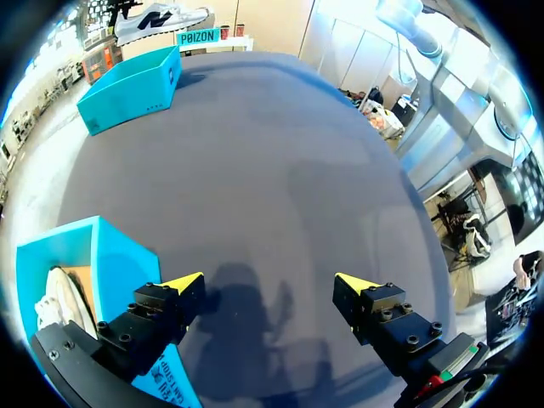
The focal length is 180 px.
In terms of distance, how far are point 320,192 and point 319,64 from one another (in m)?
2.420

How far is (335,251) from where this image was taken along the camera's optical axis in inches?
11.03

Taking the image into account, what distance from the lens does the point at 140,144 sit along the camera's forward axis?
323 millimetres

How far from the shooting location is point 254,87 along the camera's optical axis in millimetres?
497

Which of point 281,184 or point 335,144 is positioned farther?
point 335,144

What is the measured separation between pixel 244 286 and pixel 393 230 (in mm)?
317

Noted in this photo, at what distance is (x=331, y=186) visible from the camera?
34.3 cm

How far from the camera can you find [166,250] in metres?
0.237

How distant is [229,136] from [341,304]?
0.373 metres

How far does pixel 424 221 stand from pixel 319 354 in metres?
0.419

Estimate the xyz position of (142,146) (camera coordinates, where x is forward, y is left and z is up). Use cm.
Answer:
(32.1, 29.8, 14.2)

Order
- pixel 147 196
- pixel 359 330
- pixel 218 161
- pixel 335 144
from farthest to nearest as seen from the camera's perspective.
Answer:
1. pixel 335 144
2. pixel 218 161
3. pixel 147 196
4. pixel 359 330

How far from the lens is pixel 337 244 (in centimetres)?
28.7

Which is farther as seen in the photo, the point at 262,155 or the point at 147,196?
the point at 262,155

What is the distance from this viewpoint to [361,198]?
1.123 ft

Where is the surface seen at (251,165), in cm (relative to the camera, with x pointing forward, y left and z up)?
(33.5, 3.7, 8.1)

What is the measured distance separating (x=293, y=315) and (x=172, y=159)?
1.168 feet

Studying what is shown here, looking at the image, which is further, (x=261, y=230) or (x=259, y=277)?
(x=261, y=230)

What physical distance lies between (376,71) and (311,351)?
124.66 inches

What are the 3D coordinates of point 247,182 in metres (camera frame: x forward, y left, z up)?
(0.315, 0.041, 0.045)

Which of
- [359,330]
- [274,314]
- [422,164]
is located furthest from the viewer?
[422,164]

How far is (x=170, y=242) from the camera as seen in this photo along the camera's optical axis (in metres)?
0.244

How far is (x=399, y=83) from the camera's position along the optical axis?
1.672 meters
